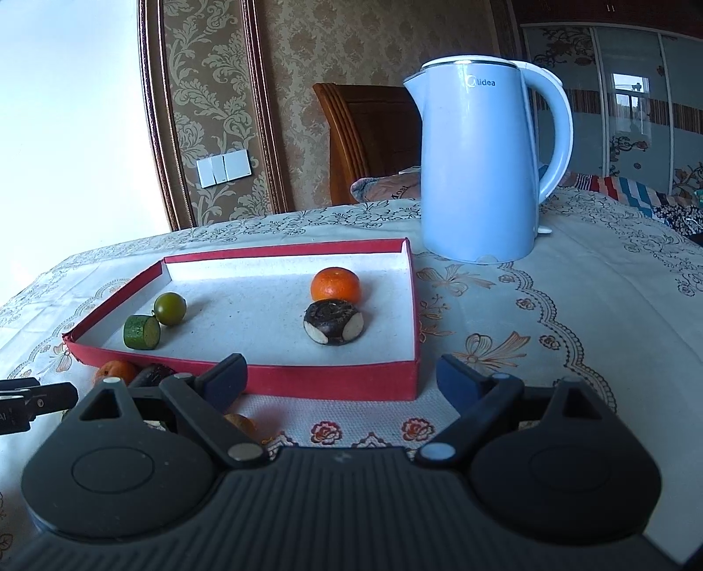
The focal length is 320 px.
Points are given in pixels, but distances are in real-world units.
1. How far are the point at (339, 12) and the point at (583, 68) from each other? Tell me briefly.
About 108.3 inches.
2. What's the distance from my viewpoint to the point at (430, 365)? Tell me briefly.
Approximately 8.4 inches.
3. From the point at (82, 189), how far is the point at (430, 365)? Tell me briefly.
Approximately 41.0 inches.
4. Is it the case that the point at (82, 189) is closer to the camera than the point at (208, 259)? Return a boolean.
False
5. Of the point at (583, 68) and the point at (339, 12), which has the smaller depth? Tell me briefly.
The nearer one is the point at (339, 12).
